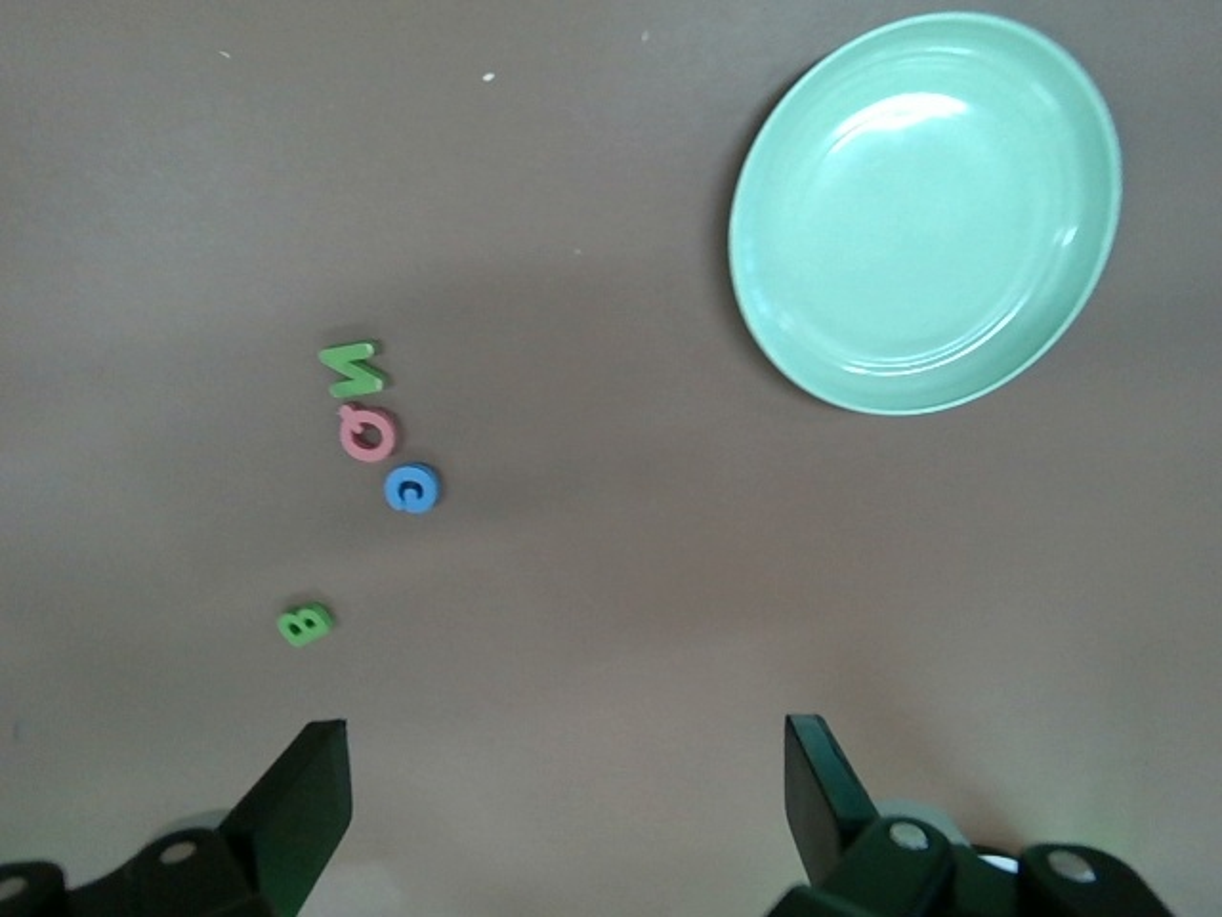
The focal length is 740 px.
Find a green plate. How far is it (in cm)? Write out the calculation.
Pixel: (927, 209)
Endpoints: (798, 84), (1054, 341)
Apparent size = sqrt((1054 - 798)^2 + (341 - 84)^2) = 363 px
Real size ≈ 19.4 cm
Distance from the camera = focal length * real size / apparent size = 740 * 19.4 / 363 = 39.5 cm
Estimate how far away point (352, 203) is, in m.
0.398
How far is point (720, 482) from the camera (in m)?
0.456
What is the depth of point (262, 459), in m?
0.453
